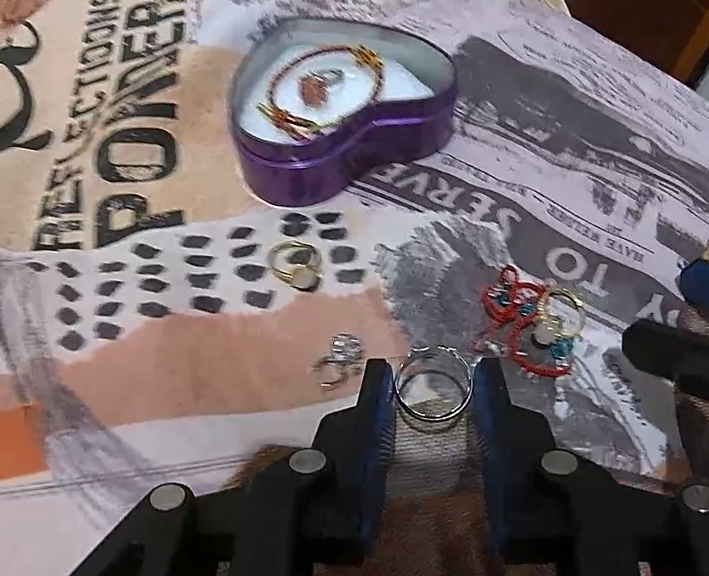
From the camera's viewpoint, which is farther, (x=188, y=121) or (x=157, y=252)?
(x=188, y=121)

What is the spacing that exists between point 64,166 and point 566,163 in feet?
0.779

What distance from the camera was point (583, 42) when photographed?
258 millimetres

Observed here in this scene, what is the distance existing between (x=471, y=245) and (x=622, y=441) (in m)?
0.089

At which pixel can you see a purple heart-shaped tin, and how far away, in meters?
(345, 133), 0.170 meters

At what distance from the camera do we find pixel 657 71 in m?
0.254

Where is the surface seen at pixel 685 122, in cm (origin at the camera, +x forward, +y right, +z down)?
(22.9, 20.9, -10.5)

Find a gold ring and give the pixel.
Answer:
(295, 266)

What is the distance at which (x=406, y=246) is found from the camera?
17.0cm

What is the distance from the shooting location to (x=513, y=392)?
140 mm

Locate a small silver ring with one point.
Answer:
[338,364]

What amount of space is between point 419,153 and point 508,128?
5.2 cm

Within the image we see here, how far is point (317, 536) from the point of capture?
7.0 cm

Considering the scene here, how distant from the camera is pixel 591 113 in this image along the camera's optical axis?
0.705ft

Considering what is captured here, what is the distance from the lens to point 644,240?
16.6 centimetres

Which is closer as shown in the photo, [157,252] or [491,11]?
[157,252]

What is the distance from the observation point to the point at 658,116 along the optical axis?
0.739 ft

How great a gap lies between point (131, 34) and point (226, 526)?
0.903 ft

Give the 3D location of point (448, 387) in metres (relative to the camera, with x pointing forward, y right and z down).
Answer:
(0.144, 0.029, 0.032)

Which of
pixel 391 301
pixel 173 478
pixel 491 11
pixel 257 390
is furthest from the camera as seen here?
pixel 491 11
